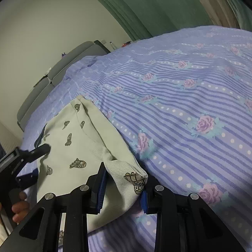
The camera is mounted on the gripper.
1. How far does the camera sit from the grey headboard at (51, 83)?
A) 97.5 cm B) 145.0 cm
B) 145.0 cm
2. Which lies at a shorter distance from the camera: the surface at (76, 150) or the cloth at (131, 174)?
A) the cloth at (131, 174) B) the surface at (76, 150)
A) the cloth at (131, 174)
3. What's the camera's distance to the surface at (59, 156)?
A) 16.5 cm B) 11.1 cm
A) 16.5 cm
